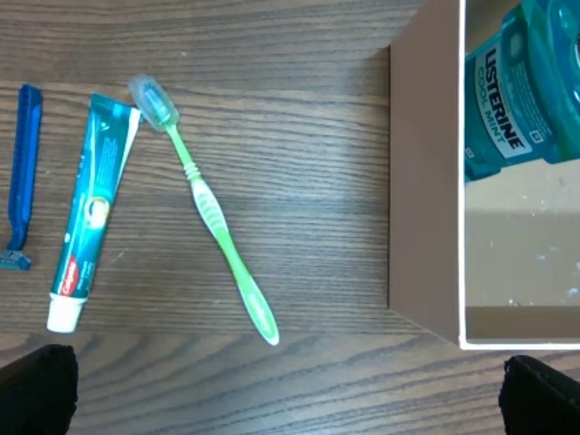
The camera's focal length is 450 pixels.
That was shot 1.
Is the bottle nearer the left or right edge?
Right.

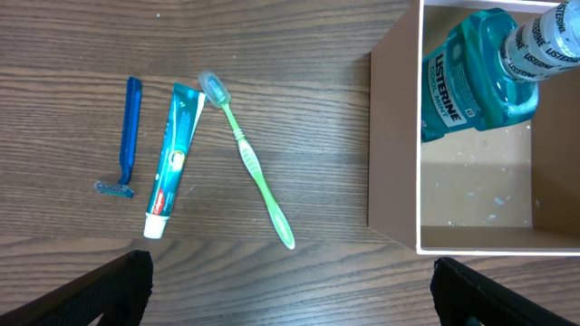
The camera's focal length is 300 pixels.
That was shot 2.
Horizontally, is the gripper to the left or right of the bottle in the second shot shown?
Left.

